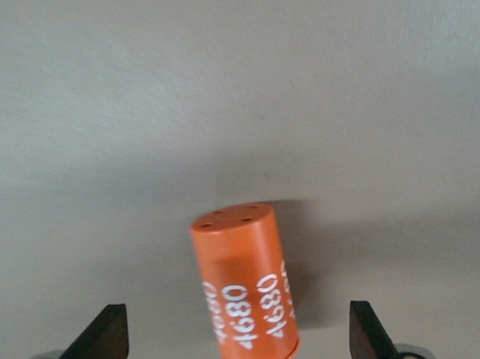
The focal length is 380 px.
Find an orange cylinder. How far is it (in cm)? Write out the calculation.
Pixel: (243, 292)
Edge pixels: (206, 296), (288, 277)
Apparent size = sqrt((288 - 206)^2 + (296 - 277)^2) = 84 px
Actual size ≈ 4.4 cm
Depth = focal length * actual size / apparent size = 380 * 4.4 / 84 = 19.9 cm
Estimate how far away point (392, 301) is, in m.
0.22
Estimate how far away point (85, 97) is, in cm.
22.4
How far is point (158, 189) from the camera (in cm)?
22.8
